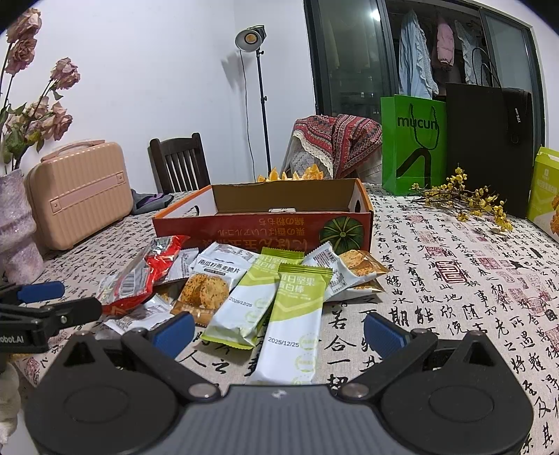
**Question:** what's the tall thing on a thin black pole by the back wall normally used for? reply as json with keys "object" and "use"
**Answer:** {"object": "floor lamp", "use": "lighting up a room"}

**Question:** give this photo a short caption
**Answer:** snack packets and an open box on a patterned tablecloth

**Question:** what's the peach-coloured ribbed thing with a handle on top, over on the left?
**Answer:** a hard-shell case

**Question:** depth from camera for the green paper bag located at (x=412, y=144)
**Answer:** 56.4 cm

